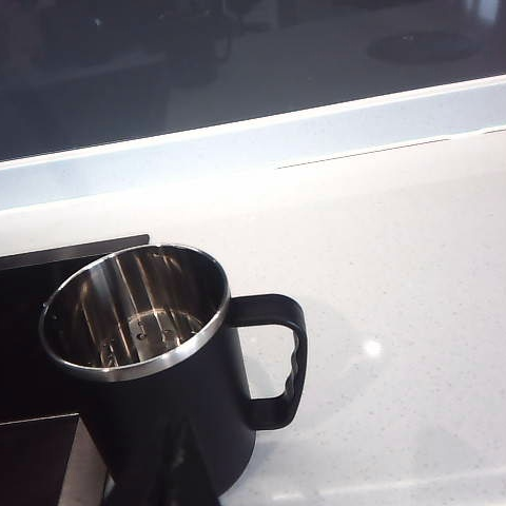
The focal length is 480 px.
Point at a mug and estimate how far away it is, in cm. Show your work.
Pixel: (138, 327)
Endpoints: (129, 247), (245, 465)
Apparent size = √((245 − 129)² + (465 − 247)²) = 247 px
Actual size ≈ 12.5 cm
Distance = focal length × actual size / apparent size = 480 × 12.5 / 247 = 24.3 cm
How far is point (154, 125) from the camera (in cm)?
53.0
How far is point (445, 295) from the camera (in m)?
0.336
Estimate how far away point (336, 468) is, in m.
0.246
